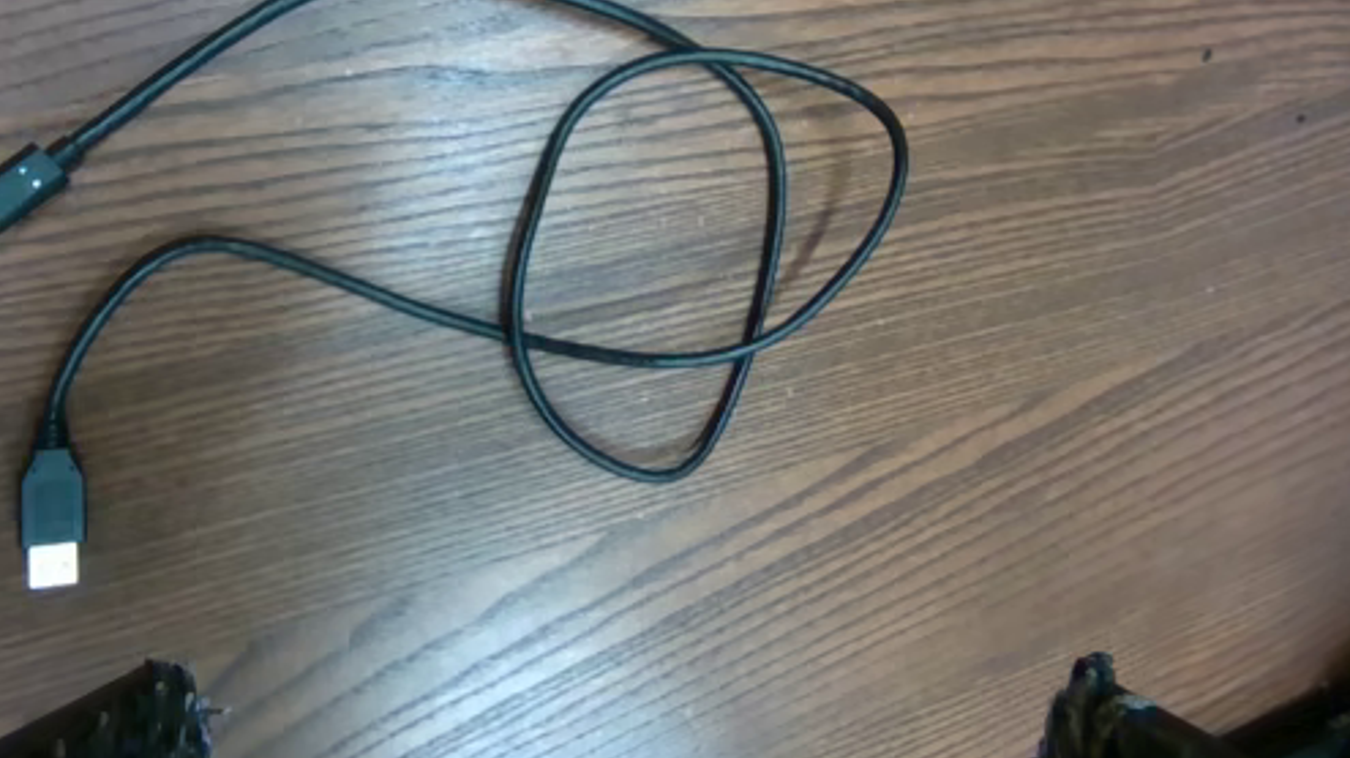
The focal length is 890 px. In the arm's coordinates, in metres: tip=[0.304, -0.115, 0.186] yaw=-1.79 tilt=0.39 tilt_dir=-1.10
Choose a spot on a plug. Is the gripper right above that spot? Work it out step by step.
Plug: pixel (53, 486)
Spot straight below the gripper: (441, 383)
Error right in the picture ≈ -0.107 m
Error up in the picture ≈ -0.022 m
Picture right, in the arm's axes = (cos(yaw), sin(yaw)) = (cos(-1.79), sin(-1.79)) = (-0.217, -0.976)
Picture up, in the arm's axes = (-sin(yaw), cos(yaw)) = (0.976, -0.217)
Move = error right × picture right + error up × picture up = -0.107 × (-0.217, -0.976) + (-0.022) × (0.976, -0.217) = (0.002, 0.109) m
Goal = tip + move = (0.304, -0.115) + (0.002, 0.109) = (0.306, -0.006) m
Length of the move = √(0.002² + 0.109²) = 0.109 m
Lined up (within 0.02 m)? 0.109 ≥ 0.02, so no
